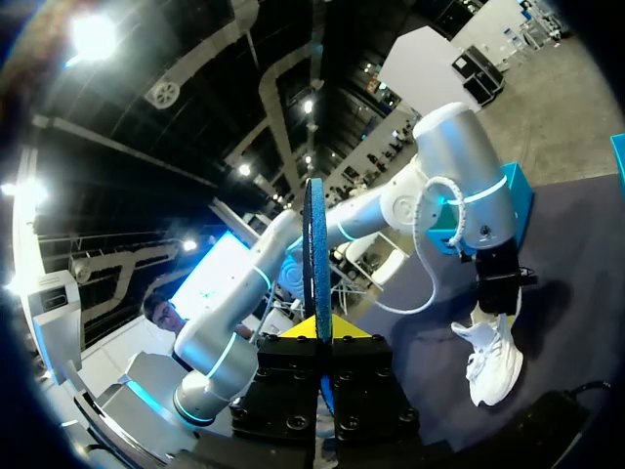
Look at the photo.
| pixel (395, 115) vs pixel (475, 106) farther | Pixel (395, 115). |
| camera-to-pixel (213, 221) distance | 620 centimetres. |
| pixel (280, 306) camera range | 423 centimetres. |
